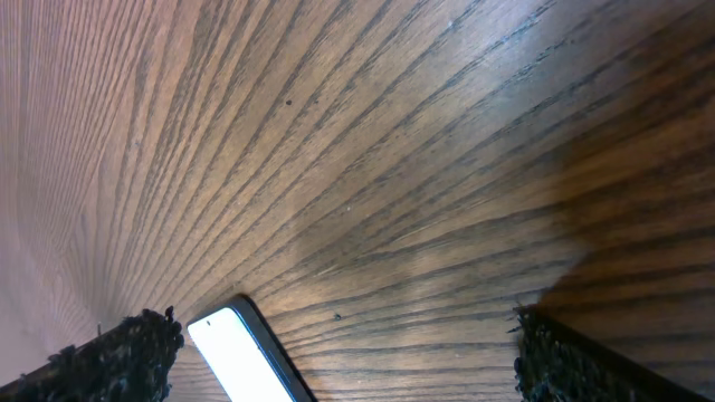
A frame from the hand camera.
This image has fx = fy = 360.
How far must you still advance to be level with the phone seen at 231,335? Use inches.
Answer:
2.5
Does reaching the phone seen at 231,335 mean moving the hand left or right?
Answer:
left
